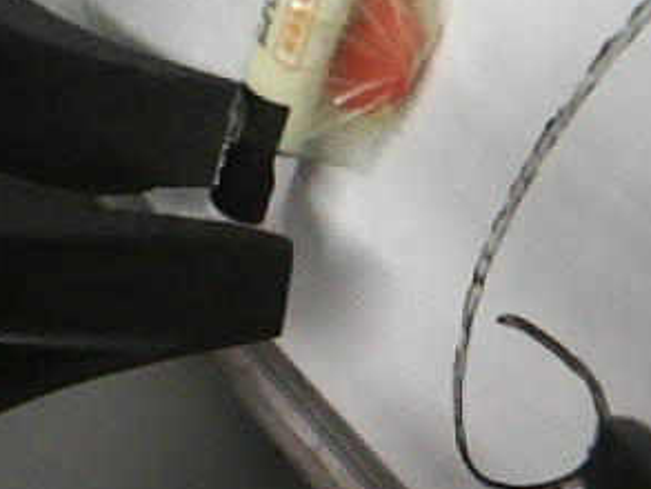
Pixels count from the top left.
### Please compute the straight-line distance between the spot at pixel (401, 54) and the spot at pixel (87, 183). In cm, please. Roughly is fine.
Approx. 6 cm

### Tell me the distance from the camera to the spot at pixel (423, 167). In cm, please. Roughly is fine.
Approx. 22 cm

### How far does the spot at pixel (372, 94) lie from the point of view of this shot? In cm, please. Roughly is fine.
Approx. 21 cm

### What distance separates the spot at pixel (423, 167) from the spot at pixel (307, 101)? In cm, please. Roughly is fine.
Approx. 3 cm

